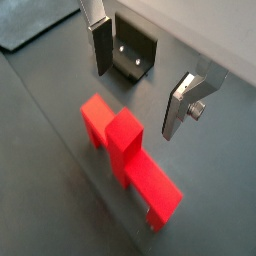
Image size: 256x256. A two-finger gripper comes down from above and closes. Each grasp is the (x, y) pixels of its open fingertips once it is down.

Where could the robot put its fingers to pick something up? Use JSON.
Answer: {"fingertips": [[106, 172], [152, 142]]}

